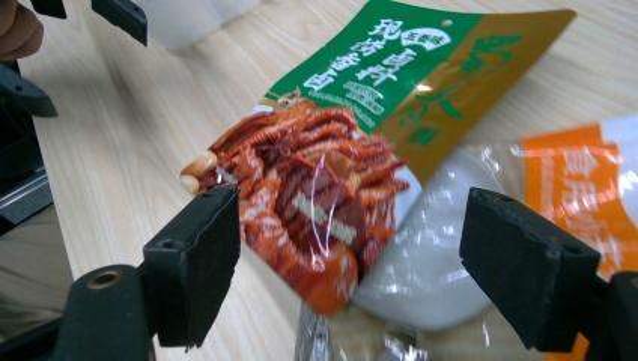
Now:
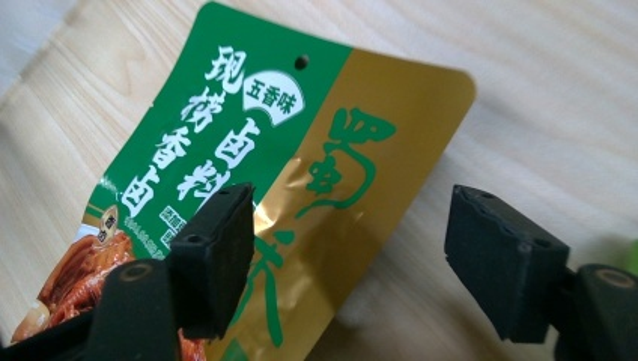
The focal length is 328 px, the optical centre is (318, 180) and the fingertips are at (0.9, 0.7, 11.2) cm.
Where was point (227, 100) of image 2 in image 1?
[388, 42]
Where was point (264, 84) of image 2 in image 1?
[417, 34]
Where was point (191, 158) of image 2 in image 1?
[364, 64]
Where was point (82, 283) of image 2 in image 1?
[260, 132]
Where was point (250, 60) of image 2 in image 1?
[406, 24]
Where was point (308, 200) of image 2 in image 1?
[461, 75]
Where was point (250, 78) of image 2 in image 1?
[406, 32]
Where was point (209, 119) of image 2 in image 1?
[374, 50]
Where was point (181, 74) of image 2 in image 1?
[348, 32]
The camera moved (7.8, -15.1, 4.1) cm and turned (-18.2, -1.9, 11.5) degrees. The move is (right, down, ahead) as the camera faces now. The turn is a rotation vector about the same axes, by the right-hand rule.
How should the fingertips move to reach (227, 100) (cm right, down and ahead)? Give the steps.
Match in image 1: (388, 42)
Lens distortion: small
Without the rotation = (388, 42) rotated by (18.2, 1.9, -11.5) degrees = (369, -123)
Shift in y = -123 − 100 = -223 px
Pixels from centre = -123 − 180 = -303 px
Depth = (focal length × move down − pixels from centre × move ahead) ÷ shift = (328 × (-15.1) − (-303) × 4.1) ÷ (-223) = (-4952.8 − (-1242.3)) ÷ (-223) = -3710.5 ÷ (-223) = 16.6 cm
Right of the camera = (x − centre x) × depth ÷ focal length = (227 − 318) × 16.6 ÷ 328 = -4.6 cm
Down from the camera = (y − centre y) × depth ÷ focal length = (100 − 180) × 16.6 ÷ 328 = -4.0 cm
From the fingertips = (right, down, depth) − fingertips = (-4.6, -4.0, 16.6) − (0.9, 0.7, 11.2) = (-5.5, -4.7, 5.4) cm
Is that point where the fingertips would close? no
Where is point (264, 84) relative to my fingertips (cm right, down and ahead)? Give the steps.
Match in image 1: (417, 34)
Lens distortion: small
Without the rotation = (417, 34) rotated by (18.2, 1.9, -11.5) degrees = (404, -144)
Shift in y = -144 − 84 = -228 px
Pixels from centre = -144 − 180 = -324 px
Depth = (focal length × move down − pixels from centre × move ahead) ÷ shift = (328 × (-15.1) − (-324) × 4.1) ÷ (-228) = (-4952.8 − (-1328.4)) ÷ (-228) = -3624.4 ÷ (-228) = 15.9 cm
Right of the camera = (x − centre x) × depth ÷ focal length = (264 − 318) × 15.9 ÷ 328 = -2.6 cm
Down from the camera = (y − centre y) × depth ÷ focal length = (84 − 180) × 15.9 ÷ 328 = -4.7 cm
From the fingertips = (right, down, depth) − fingertips = (-2.6, -4.7, 15.9) − (0.9, 0.7, 11.2) = (-3.5, -5.4, 4.7) cm
Is that point where the fingertips would close? no
